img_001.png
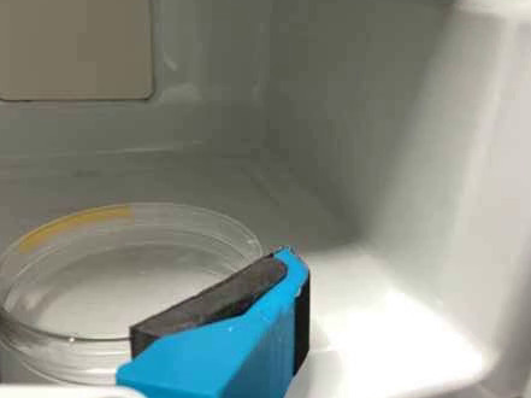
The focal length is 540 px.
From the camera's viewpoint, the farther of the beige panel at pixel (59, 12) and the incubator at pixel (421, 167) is the beige panel.
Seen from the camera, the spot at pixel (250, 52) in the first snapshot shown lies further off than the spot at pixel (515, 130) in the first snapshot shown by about 0.22 meters.
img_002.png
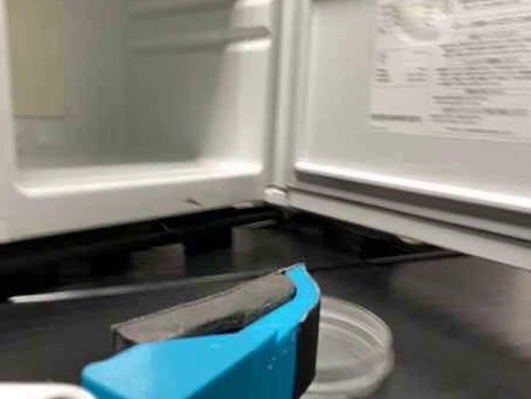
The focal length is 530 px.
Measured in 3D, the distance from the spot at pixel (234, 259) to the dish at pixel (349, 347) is 0.20 meters.
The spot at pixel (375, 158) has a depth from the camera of 0.47 meters.
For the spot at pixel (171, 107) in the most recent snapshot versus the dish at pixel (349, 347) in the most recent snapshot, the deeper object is the spot at pixel (171, 107) in the most recent snapshot.
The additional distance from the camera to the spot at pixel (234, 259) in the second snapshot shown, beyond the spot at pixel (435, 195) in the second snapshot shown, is 0.09 meters.
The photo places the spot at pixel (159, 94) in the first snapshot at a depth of 0.40 meters.
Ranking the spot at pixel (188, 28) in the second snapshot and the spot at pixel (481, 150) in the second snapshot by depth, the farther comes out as the spot at pixel (188, 28) in the second snapshot.
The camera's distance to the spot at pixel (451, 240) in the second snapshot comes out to 0.41 meters.
